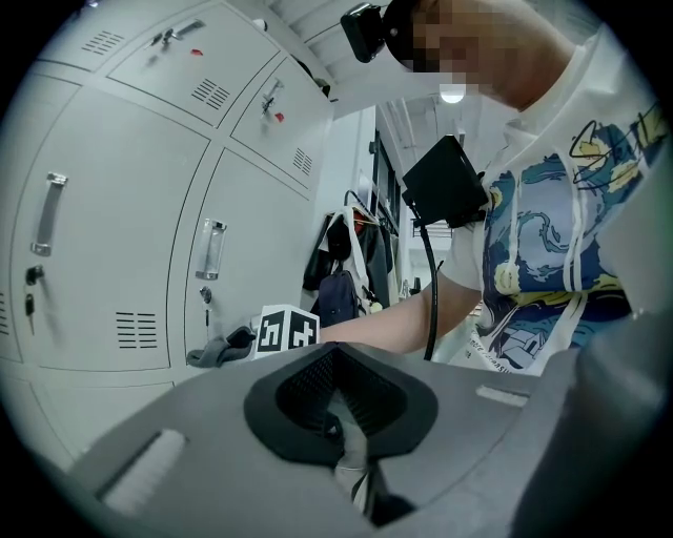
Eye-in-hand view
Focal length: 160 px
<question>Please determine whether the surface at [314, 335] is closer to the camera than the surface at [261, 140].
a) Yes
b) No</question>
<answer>a)</answer>
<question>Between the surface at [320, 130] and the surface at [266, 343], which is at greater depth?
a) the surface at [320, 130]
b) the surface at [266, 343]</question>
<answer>a)</answer>
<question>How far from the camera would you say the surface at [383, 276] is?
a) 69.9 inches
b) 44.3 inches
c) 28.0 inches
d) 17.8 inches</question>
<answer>b)</answer>
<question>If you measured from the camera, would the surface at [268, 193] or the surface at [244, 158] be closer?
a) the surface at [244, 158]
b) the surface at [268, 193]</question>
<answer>a)</answer>
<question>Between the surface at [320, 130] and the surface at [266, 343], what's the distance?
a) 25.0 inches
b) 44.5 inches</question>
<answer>a)</answer>
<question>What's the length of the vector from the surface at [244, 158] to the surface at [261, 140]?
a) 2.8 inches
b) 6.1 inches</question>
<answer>a)</answer>
